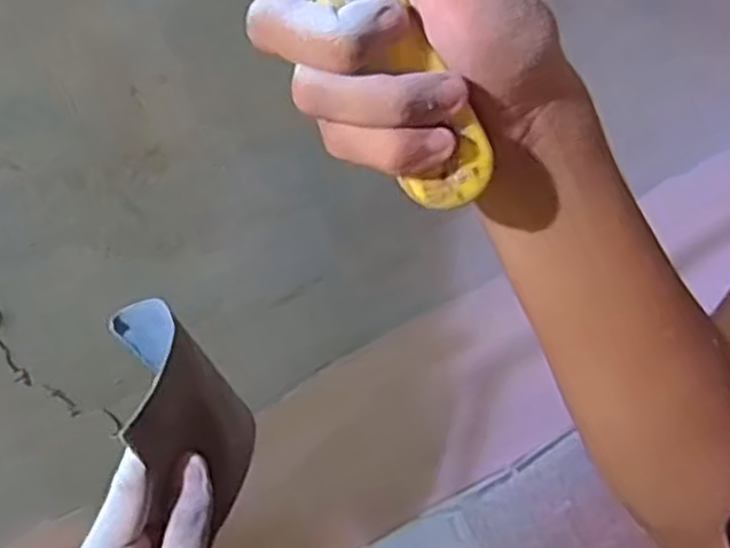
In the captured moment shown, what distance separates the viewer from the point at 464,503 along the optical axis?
5.335 feet

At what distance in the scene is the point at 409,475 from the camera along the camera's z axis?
4.123 ft

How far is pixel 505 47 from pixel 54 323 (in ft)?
1.088

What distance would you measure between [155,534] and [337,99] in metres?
0.232

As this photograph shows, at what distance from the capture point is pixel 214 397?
408 millimetres

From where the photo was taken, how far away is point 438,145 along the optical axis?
255mm

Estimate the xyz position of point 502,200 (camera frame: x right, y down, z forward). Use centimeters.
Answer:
(5.2, -3.0, 30.3)

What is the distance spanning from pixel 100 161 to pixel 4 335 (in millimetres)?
138

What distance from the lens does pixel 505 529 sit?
1.598 meters

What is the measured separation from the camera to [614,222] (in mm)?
315

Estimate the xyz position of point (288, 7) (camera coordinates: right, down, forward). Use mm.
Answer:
(-24, -84, 235)

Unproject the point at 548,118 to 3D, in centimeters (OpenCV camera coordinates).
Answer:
(6.6, -5.7, 28.1)

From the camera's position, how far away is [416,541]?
61.68 inches

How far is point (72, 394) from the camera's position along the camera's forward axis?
1.755 feet

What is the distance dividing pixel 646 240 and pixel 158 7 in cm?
22.4

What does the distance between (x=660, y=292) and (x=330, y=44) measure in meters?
0.188

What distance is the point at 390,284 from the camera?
60.4 centimetres
